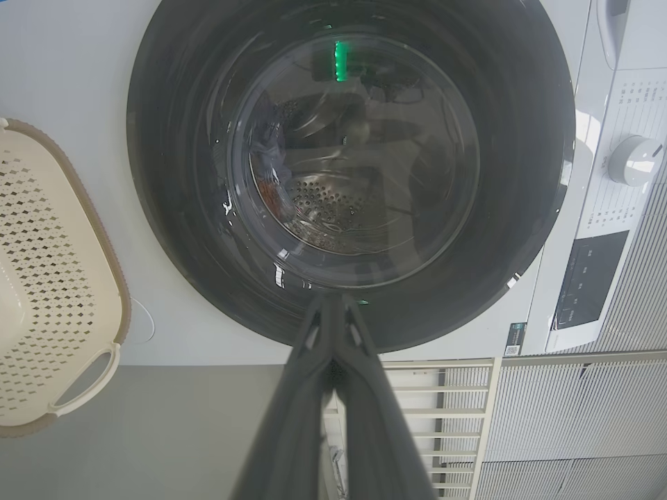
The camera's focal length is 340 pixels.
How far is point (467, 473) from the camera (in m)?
1.305
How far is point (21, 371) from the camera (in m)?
0.372
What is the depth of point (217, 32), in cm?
29.9
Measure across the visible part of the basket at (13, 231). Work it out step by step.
Actual size ≈ 29.8 cm
Edges: (13, 121), (13, 435)
Apparent size = 435 - 121 = 314 px
